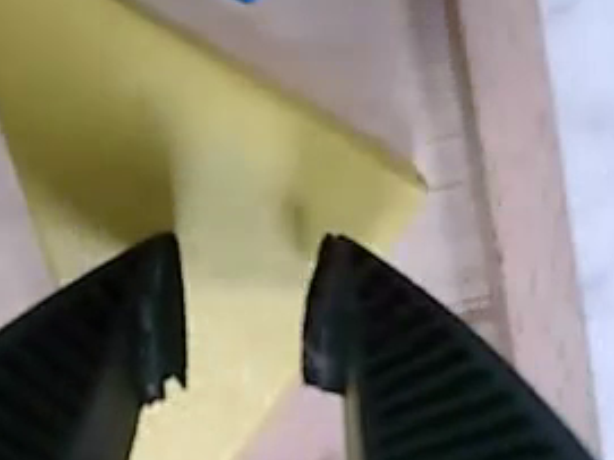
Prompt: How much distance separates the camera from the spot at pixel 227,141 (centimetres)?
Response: 13.5

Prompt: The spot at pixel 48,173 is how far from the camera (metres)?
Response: 0.133

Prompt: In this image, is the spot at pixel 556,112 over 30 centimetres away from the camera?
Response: nope

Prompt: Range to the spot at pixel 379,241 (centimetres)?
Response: 14.4

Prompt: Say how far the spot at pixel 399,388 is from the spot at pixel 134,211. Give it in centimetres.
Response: 5.0

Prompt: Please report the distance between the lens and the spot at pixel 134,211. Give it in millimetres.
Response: 137

